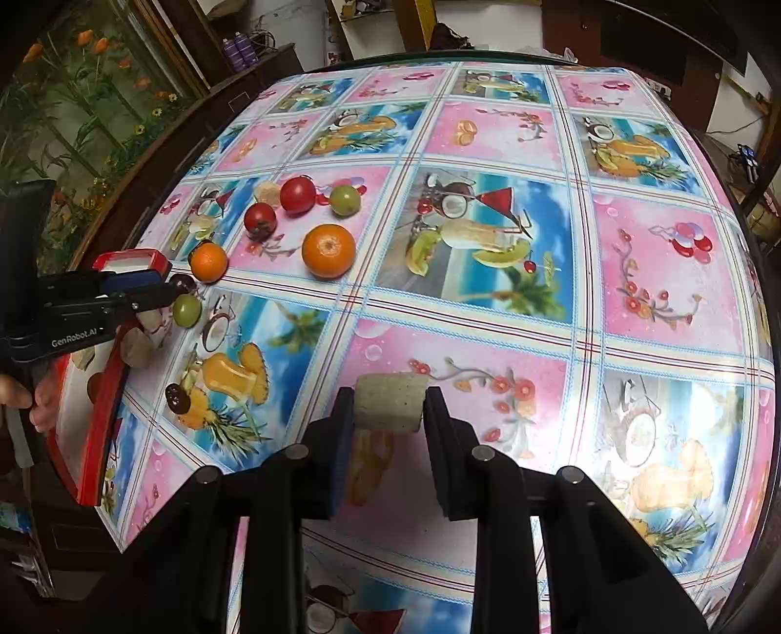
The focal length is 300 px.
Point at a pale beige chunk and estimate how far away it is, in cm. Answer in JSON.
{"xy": [389, 403], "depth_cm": 10.7}
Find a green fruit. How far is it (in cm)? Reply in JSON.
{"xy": [187, 310], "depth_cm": 20.4}
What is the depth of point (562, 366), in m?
0.14
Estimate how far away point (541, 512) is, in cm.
6.3
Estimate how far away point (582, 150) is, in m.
0.20
